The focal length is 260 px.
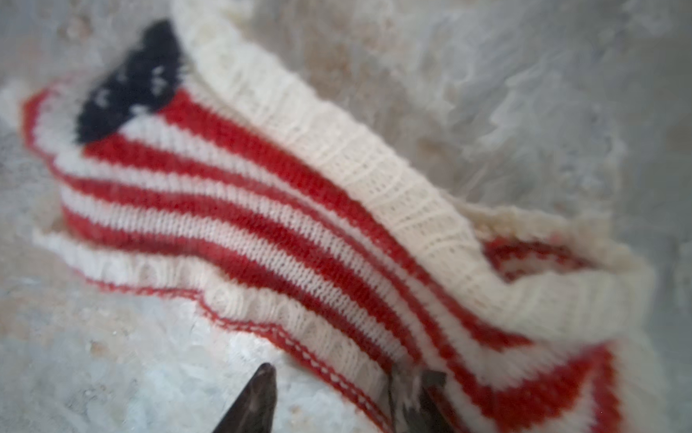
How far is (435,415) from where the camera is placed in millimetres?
67

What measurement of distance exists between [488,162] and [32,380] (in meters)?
0.223

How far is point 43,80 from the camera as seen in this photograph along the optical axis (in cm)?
9.8

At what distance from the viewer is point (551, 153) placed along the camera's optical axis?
8.9cm

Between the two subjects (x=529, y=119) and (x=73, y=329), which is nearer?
(x=529, y=119)

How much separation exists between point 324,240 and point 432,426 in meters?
0.054

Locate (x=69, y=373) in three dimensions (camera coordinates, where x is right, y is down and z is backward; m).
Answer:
(-0.133, 0.070, -0.114)

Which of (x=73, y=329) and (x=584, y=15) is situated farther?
(x=73, y=329)

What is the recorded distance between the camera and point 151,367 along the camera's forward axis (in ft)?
0.359

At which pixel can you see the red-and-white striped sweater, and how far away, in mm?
(290, 219), 86 mm

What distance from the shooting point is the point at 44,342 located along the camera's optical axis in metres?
0.113

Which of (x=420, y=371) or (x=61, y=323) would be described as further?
(x=61, y=323)

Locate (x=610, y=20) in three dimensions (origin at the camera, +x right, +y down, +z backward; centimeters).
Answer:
(7.5, -5.2, -8.4)

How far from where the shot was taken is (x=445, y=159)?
9.1 centimetres

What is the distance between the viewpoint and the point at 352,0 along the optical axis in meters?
0.088

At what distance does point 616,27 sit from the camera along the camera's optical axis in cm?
8.4

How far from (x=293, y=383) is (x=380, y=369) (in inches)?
1.50

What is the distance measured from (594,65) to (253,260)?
0.391ft
